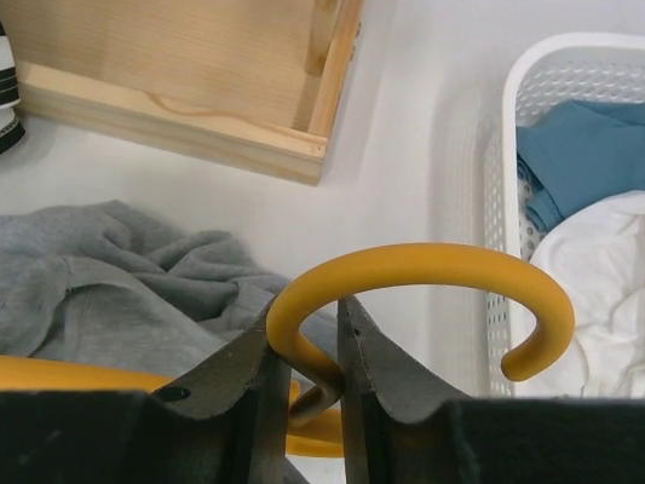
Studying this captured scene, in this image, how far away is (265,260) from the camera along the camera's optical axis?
35.0 cm

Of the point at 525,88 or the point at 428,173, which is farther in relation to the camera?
the point at 428,173

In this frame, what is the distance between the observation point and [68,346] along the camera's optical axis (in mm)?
246

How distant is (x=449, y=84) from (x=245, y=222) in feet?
0.70

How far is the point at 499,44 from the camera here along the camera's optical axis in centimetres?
42.7

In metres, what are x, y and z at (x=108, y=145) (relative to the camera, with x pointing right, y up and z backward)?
(-0.164, 0.073, -0.361)

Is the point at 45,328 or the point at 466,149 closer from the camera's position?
the point at 45,328

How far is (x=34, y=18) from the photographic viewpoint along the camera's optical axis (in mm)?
377

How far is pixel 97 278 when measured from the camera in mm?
246

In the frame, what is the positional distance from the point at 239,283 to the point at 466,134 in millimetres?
229

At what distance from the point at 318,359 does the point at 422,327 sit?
25.7cm

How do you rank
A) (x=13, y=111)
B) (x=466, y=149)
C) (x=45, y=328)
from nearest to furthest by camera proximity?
(x=45, y=328) < (x=13, y=111) < (x=466, y=149)

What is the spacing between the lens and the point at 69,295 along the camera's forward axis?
0.815ft

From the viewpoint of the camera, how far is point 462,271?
7.5 cm

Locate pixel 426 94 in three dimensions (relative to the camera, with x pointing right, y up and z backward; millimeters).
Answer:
(89, 126, -404)

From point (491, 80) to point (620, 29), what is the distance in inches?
6.05

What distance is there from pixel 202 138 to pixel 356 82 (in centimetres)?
14.5

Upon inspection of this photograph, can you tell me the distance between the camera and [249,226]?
0.36 metres

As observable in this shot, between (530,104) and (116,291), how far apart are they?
327mm

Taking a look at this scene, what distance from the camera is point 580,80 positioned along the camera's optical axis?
360mm

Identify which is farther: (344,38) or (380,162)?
(380,162)

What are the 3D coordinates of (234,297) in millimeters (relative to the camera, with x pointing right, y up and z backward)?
(-58, -36, -311)

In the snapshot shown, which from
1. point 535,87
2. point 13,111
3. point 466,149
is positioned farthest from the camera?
point 466,149
